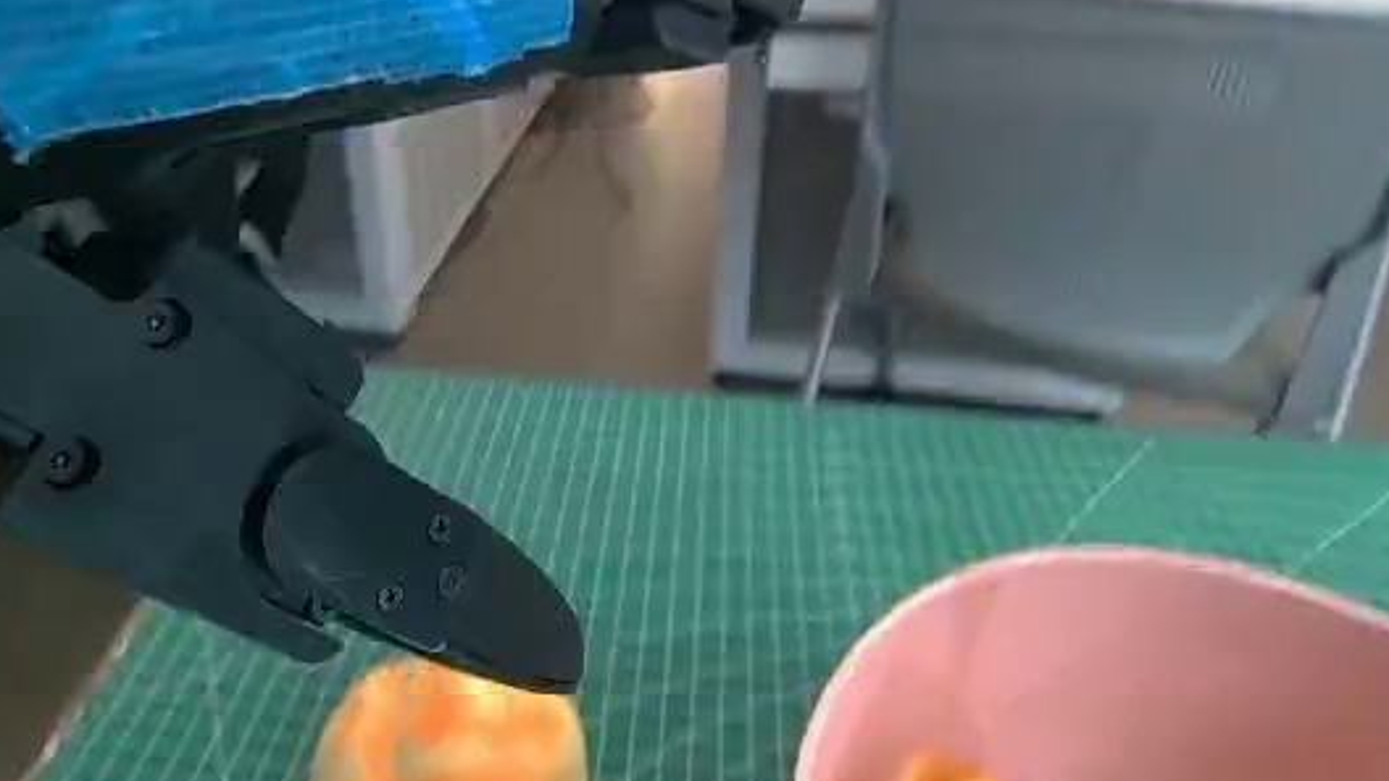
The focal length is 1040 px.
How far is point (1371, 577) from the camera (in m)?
0.399
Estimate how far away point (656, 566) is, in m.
0.405
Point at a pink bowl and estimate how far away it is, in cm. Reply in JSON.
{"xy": [1216, 711], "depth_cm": 27.9}
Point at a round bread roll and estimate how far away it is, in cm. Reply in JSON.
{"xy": [438, 763], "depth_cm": 27.7}
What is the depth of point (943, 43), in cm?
97.6
